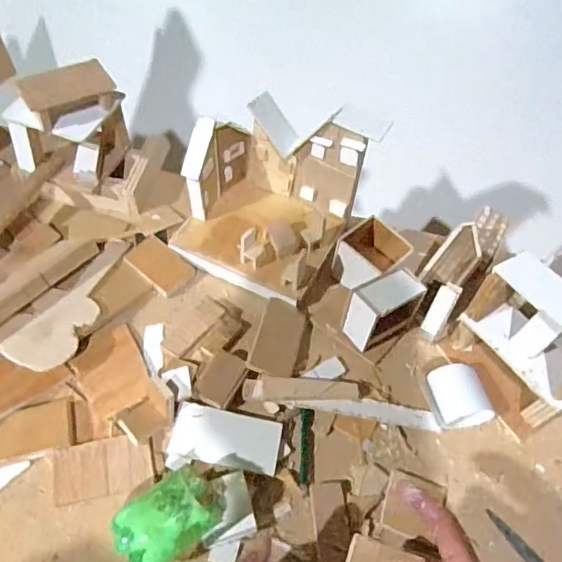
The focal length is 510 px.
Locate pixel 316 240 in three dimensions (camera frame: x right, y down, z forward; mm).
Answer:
(42, -49, 615)

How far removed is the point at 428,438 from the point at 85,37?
0.975m

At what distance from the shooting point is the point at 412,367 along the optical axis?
0.561 meters

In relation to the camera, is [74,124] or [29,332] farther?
[74,124]

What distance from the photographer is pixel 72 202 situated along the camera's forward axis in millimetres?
675

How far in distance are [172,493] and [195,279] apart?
0.267 meters

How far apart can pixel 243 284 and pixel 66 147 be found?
0.296 m

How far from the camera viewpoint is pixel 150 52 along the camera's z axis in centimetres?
100.8

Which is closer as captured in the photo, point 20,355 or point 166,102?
point 20,355

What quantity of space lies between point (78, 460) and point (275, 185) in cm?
38.5

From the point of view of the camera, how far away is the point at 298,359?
0.558 metres

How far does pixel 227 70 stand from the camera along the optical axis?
1.046 meters

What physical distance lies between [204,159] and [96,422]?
29.9 centimetres

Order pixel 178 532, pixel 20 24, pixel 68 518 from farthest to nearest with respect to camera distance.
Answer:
pixel 20 24 → pixel 68 518 → pixel 178 532

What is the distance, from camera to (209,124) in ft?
1.868

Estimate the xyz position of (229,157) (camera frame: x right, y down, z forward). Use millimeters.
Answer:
(-64, -152, 631)

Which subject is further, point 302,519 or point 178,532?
point 302,519

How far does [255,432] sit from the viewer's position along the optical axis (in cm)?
49.7

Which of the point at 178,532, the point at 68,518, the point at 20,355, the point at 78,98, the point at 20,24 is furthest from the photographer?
the point at 20,24

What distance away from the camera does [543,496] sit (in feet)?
1.607

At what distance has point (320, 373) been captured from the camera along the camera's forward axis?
0.545 m

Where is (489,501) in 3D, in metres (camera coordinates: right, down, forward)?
(0.196, 0.208, 0.485)

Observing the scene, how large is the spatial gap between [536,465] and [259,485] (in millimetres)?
273
